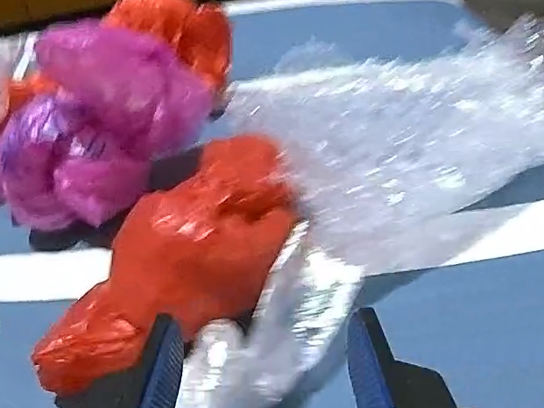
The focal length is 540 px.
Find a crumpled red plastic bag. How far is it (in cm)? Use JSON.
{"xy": [194, 257], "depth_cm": 17.3}
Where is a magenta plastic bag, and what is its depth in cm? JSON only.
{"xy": [102, 139], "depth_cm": 23.6}
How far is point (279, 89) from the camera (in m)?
0.312
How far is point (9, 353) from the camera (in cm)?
19.6
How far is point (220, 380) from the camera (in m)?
0.150
